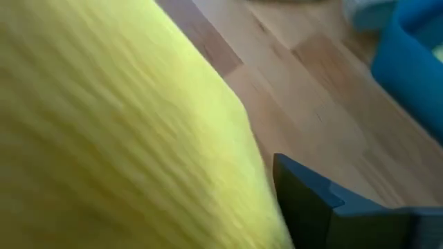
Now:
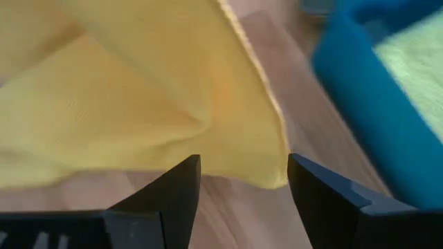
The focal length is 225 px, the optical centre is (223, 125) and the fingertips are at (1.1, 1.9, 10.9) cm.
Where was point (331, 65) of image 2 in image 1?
[391, 70]
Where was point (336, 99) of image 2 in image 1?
[399, 98]
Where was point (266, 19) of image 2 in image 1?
[325, 39]
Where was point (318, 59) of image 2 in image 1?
[375, 66]
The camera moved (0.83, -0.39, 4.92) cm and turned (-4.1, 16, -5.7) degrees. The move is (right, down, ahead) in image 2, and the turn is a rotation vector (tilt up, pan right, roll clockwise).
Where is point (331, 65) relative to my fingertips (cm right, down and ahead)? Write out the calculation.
Match in image 1: (391, 70)
Lens distortion: small
With the camera's turn undone = (391, 70) rotated by (4.1, -16, 5.7) degrees = (315, 74)
Parallax in x = 315 − 331 = -16 px
Pixels from centre = 315 − 223 = 92 px
Depth = (focal length × move right − pixels from centre × move ahead) / parallax = (225 × 0.83 − 92 × 4.92) / (-16) = (186.75 − 452.64) / (-16) = -265.89 / (-16) = 16.6 cm
Right of the camera ≈ 8.1 cm
Down from the camera ≈ -4.5 cm
Offset = (right, down, depth) − fingertips = (8.1, -4.5, 16.6) − (1.1, 1.9, 10.9) = (7.0, -6.4, 5.7) cm
Between the fingers? no
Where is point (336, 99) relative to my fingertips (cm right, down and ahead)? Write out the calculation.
Match in image 1: (399, 98)
Lens distortion: small, but the parallax is too slight for a reliable depth
Depth ≈ 18.7 cm
Right of the camera = (x − centre x) × depth / focal length = (336 − 223) × 18.7 / 225 = 9.4 cm
Down from the camera = (y − centre y) × depth / focal length = (99 − 125) × 18.7 / 225 = -2.2 cm
Offset = (right, down, depth) − fingertips = (9.4, -2.2, 18.7) − (1.1, 1.9, 10.9) = (8.3, -4.1, 7.8) cm
Between the fingers? no
